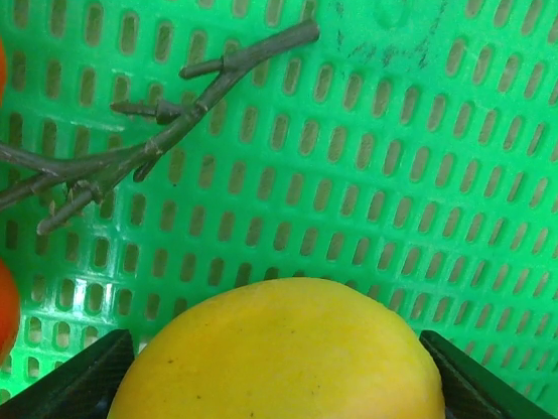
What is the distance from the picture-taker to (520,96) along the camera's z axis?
0.297 ft

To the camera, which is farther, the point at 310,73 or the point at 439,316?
the point at 439,316

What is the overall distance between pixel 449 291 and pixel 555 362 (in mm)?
46

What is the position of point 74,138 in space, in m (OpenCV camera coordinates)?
(-0.043, -0.015, 0.081)

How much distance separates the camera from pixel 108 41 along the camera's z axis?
75mm

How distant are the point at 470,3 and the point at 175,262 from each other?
85 mm

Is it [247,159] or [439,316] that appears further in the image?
[439,316]

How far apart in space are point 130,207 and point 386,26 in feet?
0.22

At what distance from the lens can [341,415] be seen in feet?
0.22

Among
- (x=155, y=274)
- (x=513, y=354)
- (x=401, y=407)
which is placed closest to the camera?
(x=401, y=407)

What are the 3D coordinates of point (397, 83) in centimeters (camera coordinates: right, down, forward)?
(2.5, -2.7, 8.6)

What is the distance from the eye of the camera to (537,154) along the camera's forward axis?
0.315ft

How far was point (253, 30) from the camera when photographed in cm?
7.9

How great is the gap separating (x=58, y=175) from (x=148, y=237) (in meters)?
0.02

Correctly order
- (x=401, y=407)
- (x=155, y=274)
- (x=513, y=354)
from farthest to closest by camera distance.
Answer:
(x=513, y=354)
(x=155, y=274)
(x=401, y=407)

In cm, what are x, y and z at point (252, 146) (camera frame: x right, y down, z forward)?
(-0.6, -1.4, 8.7)

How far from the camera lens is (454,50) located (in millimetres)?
85

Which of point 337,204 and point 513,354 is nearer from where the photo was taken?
point 337,204

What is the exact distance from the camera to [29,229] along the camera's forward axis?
0.281 feet

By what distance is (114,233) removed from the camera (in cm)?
8.9

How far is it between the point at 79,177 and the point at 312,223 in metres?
0.05

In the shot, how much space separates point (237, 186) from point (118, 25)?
3.9cm

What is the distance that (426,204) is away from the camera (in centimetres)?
9.7
